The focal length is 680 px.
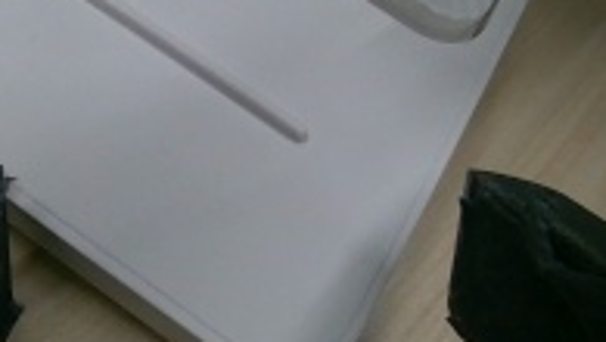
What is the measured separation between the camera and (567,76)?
181mm

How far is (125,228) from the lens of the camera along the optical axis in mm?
90

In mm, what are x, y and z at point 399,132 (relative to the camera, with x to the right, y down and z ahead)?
(16, -7, 126)

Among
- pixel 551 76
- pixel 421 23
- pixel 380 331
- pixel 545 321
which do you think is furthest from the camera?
pixel 551 76

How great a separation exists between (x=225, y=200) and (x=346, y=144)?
0.082ft

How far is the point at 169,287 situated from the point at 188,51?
0.133ft

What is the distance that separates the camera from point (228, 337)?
0.09 meters

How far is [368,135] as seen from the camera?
117mm

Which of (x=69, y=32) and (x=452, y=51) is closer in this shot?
(x=69, y=32)

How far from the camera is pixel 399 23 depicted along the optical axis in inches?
5.84

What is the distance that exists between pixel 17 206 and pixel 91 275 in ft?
0.04

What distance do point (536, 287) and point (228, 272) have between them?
0.04 meters

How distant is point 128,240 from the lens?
8.9 centimetres

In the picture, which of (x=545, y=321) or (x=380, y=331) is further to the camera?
(x=380, y=331)

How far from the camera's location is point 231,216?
0.10 meters

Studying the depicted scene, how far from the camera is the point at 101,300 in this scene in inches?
4.08

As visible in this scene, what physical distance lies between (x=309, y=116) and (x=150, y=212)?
0.110ft

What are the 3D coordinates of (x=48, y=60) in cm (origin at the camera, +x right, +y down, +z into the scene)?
(-3.8, -1.7, 9.7)

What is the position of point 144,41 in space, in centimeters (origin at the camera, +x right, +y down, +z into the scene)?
(-2.6, -2.1, 10.6)

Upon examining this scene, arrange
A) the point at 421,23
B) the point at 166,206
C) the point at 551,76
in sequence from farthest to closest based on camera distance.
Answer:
the point at 551,76 > the point at 421,23 > the point at 166,206

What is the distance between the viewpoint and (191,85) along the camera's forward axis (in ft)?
0.35

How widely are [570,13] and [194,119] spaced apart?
13.1 cm

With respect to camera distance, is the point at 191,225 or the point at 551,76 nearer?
the point at 191,225
